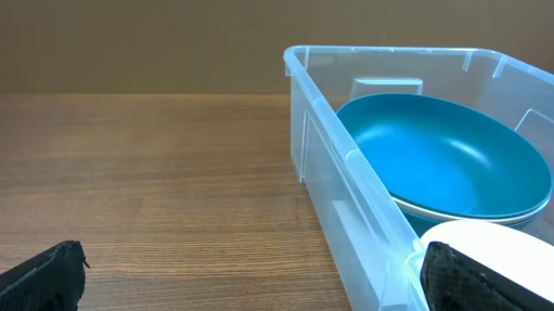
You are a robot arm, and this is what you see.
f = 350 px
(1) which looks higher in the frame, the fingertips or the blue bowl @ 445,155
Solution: the blue bowl @ 445,155
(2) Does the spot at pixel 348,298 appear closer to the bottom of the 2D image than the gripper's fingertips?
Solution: yes
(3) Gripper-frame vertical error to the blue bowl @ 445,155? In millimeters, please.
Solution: 129 millimeters down
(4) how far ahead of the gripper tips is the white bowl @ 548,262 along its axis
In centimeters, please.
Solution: 9.9 centimeters
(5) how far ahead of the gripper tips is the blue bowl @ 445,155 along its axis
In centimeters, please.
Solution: 28.4 centimeters
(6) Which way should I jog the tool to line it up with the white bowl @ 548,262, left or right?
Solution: right
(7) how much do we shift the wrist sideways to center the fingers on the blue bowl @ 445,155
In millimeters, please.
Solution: 220 millimeters right
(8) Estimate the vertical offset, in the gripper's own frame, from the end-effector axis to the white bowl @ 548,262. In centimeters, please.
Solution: 10.5 centimeters down
